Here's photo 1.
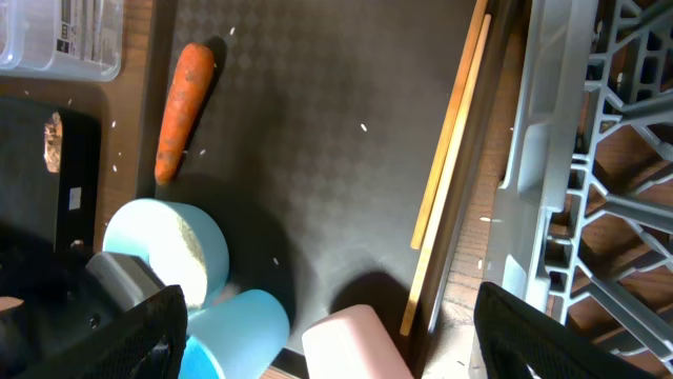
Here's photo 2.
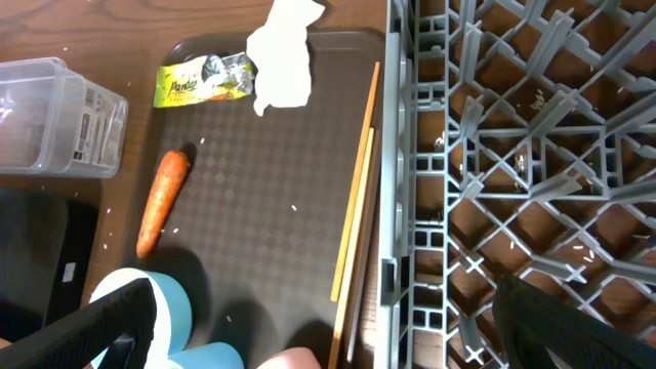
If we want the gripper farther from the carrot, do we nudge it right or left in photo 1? right
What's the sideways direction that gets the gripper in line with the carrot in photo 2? left
